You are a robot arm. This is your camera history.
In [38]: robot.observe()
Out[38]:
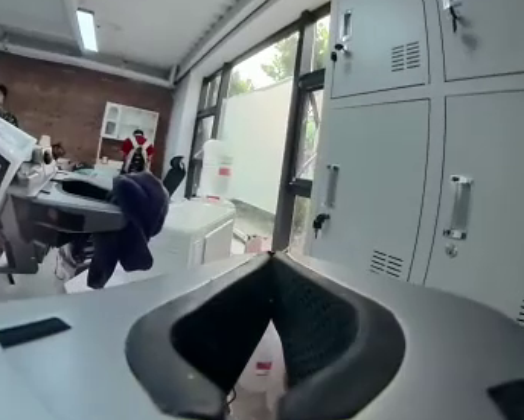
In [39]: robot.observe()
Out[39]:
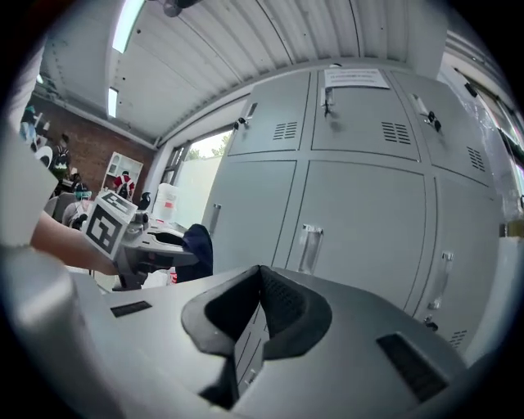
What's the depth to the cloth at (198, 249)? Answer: About 0.20 metres
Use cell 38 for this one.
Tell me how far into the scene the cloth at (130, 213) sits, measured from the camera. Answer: About 0.24 metres
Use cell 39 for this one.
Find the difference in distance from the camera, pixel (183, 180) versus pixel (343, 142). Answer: About 2.08 metres
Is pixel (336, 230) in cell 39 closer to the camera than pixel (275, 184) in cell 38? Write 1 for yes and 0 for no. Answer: 1
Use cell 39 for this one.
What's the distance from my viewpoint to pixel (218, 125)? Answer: About 1.94 metres
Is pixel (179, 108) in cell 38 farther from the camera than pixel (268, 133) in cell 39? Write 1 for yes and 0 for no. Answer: 1
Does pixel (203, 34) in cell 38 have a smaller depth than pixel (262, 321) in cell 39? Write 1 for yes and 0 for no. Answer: 0
